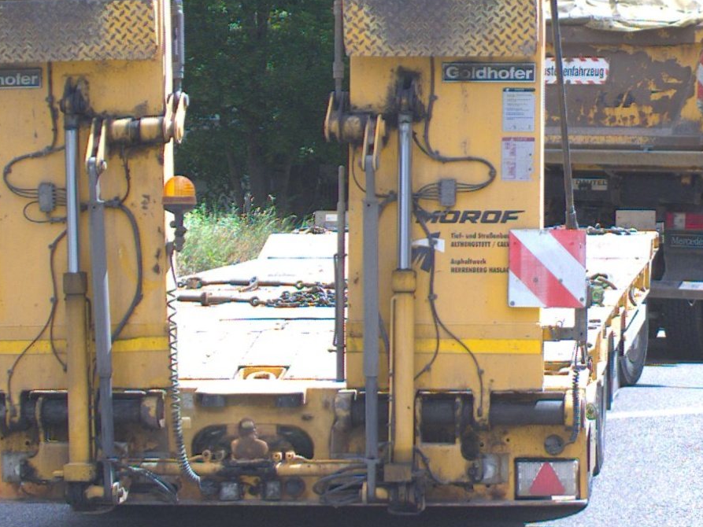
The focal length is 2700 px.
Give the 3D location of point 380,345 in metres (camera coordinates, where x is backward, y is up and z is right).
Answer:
(-9.75, -0.29, 0.11)

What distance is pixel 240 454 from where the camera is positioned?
32.9 feet

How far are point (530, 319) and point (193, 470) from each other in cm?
138

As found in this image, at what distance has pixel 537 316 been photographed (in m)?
9.69

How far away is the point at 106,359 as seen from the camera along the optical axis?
32.8 ft

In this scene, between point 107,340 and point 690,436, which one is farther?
point 690,436

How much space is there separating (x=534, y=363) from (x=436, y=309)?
408 mm

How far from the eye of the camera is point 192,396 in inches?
394

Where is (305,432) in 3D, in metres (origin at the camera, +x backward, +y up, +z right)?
(-10.03, -0.62, -0.17)

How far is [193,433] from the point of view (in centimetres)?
994

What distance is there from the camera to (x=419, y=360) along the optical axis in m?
9.66

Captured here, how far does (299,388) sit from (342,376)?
0.66 feet

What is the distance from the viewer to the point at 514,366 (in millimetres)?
9700

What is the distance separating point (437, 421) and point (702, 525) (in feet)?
7.38

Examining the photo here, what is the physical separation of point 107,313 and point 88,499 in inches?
26.5

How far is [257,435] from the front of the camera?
10.1 m

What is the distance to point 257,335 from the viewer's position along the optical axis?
11.3 metres

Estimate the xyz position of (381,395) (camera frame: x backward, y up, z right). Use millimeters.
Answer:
(-9787, -474, 109)

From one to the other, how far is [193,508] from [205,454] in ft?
0.74
